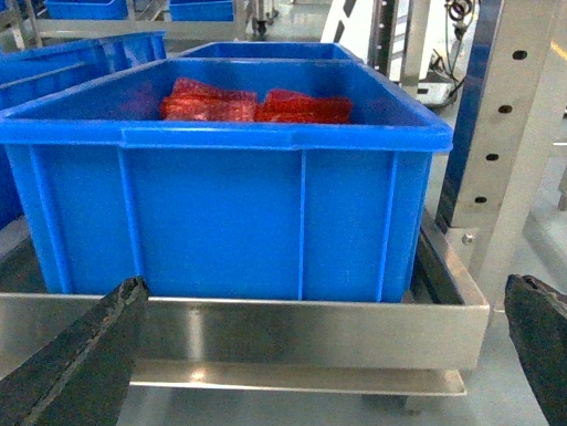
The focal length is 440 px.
[request] What is the lateral distance, with direction, from the gripper tips to the upright steel post in cm? Return JSON. Count right as positive.
[reply] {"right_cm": 18.1}
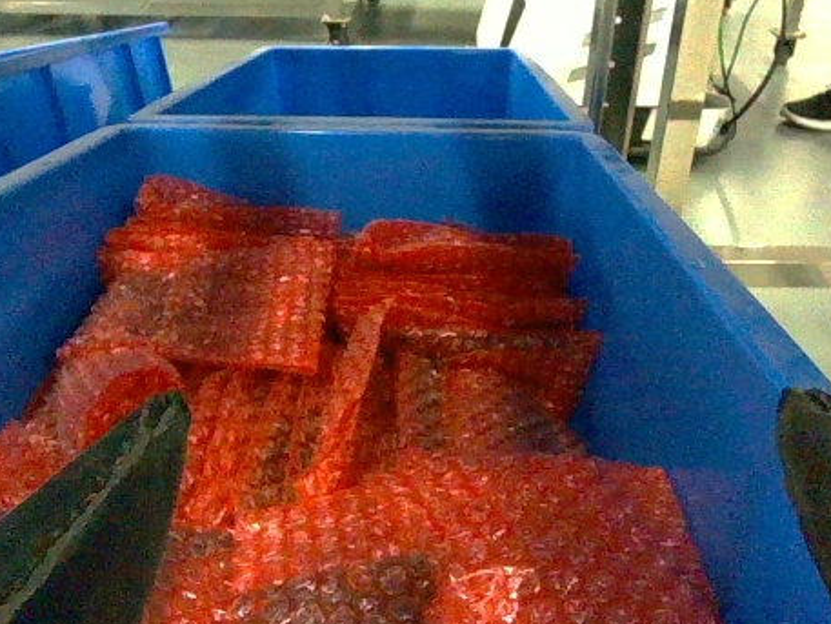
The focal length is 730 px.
[request] What is the lateral distance, with direction, from the gripper tips to the red-filled bin seen at (366,406) in cm? Return JSON. Use signs: + is right.
[reply] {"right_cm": -3.3}
